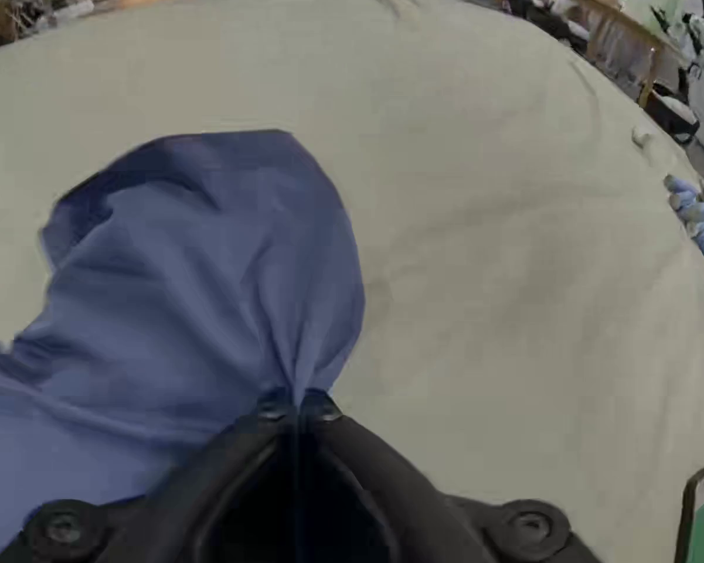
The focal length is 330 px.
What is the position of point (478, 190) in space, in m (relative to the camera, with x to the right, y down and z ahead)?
(0.081, -0.055, 0.198)

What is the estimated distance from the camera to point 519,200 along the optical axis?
19.9 cm

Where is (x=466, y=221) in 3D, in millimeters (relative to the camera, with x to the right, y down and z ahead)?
(66, -33, 182)

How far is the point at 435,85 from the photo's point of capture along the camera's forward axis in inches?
10.63

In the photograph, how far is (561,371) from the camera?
5.62 inches

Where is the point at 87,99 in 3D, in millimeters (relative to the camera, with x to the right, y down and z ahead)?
(-243, -168, 209)

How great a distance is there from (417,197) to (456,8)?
0.618 metres

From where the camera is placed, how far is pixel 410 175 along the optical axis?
7.64 inches

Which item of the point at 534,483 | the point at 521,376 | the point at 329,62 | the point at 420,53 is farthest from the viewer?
the point at 420,53

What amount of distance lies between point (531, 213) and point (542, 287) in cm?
5.6

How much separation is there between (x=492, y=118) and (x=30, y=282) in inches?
15.41

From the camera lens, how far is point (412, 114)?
233 mm

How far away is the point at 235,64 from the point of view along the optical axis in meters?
0.253

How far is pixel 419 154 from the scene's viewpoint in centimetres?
20.7

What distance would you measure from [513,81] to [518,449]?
0.373 meters

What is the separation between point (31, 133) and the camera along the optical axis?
17.9cm

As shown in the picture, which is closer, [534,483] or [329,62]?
[534,483]

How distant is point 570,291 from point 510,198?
70 millimetres

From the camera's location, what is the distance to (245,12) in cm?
36.4

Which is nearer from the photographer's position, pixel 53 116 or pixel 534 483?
pixel 534 483

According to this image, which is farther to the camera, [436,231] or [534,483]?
[436,231]

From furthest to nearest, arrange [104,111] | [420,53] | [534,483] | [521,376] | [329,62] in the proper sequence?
[420,53]
[329,62]
[104,111]
[521,376]
[534,483]

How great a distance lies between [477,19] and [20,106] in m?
0.745
